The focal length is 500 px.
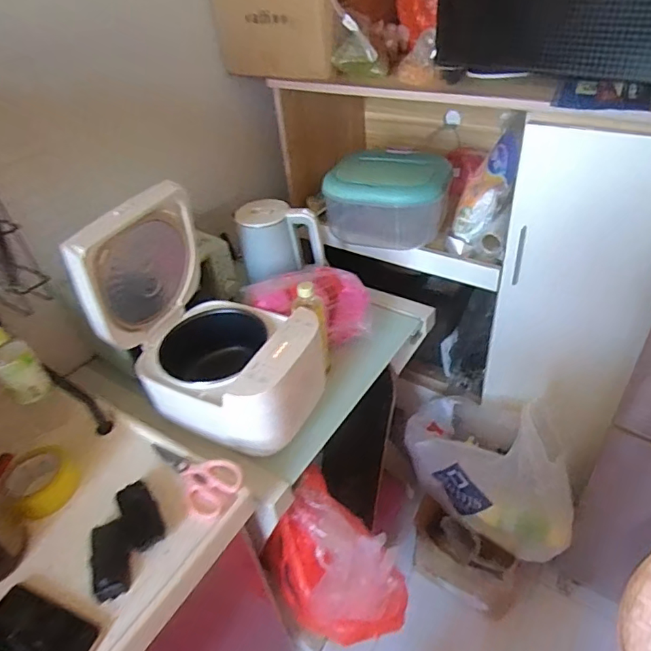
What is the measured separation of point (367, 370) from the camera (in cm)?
101.8

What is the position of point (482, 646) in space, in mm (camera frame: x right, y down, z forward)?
(381, 778, 1220)

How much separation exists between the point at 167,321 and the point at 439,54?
0.709 metres

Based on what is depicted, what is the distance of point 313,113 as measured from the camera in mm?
1223

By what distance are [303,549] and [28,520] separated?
464 millimetres

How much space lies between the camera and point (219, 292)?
1.130m

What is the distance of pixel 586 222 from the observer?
935mm

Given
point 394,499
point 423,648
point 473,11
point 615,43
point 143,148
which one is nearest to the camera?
point 615,43

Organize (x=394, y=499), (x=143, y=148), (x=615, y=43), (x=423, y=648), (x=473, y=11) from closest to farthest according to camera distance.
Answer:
(x=615, y=43), (x=473, y=11), (x=143, y=148), (x=423, y=648), (x=394, y=499)

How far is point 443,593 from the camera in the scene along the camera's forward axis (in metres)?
1.286

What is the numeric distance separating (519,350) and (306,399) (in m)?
0.535

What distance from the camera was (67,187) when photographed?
35.67 inches

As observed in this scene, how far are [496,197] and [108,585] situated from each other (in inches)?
37.78

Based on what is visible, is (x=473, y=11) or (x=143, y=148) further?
(x=143, y=148)

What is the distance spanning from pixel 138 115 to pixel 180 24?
22.8 cm

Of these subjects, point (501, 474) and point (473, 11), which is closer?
point (473, 11)

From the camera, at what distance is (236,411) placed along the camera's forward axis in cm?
78.4

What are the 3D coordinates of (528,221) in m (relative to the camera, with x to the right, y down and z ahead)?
(0.394, -0.203, 0.979)

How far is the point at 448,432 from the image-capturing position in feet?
4.460

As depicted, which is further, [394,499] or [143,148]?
[394,499]

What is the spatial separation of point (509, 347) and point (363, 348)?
0.364m

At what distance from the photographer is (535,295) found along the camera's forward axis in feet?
3.460

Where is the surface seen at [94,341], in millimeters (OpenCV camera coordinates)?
(-502, 35, 1092)
